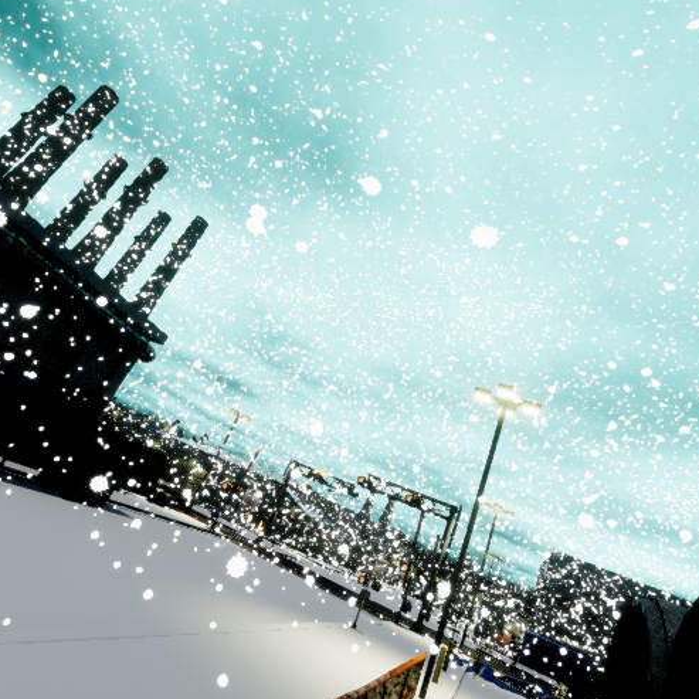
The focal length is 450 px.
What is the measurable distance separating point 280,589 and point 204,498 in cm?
5718

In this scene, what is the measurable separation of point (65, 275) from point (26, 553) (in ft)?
64.5

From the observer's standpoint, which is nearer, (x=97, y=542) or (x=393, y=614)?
(x=97, y=542)

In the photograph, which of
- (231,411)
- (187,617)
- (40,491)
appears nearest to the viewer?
(187,617)

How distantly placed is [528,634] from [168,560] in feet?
78.6

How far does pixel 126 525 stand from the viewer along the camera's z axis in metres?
20.7

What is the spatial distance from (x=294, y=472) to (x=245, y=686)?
12.8 ft

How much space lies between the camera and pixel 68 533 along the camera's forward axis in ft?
49.4

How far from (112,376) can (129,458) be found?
810 centimetres

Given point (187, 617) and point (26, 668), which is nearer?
point (26, 668)

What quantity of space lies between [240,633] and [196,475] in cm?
3439

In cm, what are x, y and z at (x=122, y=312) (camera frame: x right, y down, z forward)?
(-1438, -235, 2901)

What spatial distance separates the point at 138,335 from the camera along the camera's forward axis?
2991 cm

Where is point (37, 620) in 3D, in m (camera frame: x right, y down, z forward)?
(-5.26, 4.57, 7.85)

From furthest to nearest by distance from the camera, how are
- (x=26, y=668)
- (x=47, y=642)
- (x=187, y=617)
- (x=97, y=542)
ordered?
(x=97, y=542)
(x=187, y=617)
(x=47, y=642)
(x=26, y=668)

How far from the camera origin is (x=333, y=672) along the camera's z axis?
1189cm

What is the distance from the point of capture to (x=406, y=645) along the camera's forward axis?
74.7 feet

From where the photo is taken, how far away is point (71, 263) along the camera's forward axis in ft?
82.7

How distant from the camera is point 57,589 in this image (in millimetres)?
9714

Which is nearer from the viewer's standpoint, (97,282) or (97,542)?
(97,542)

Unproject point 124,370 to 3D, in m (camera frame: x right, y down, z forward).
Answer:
(-15.12, 1.42, 30.76)

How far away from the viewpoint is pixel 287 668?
10450 millimetres

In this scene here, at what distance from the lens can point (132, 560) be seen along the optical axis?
15.4m
